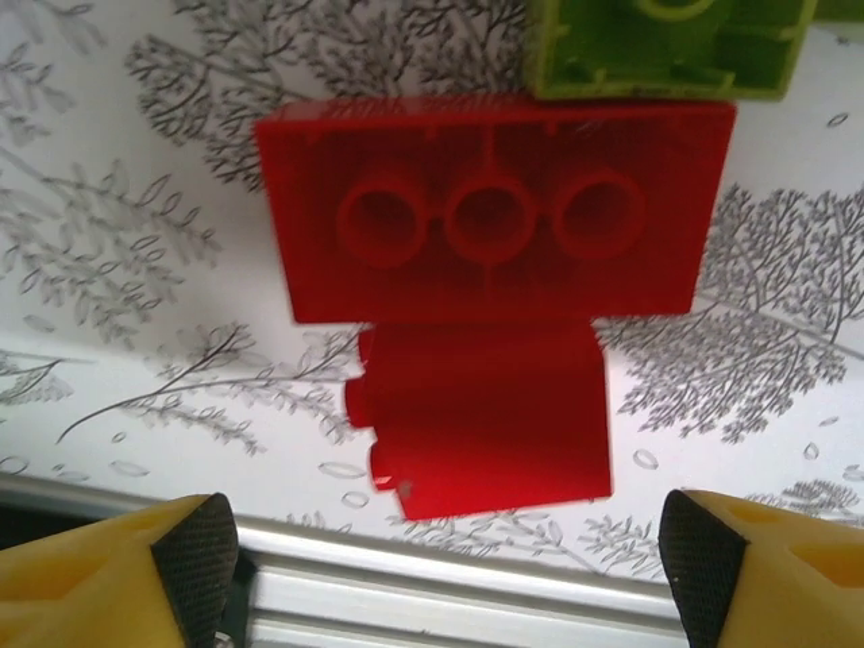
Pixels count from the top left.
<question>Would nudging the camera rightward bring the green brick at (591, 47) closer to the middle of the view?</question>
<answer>yes</answer>
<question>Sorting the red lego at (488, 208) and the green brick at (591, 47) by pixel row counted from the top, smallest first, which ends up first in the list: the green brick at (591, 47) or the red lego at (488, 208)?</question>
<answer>the green brick</answer>
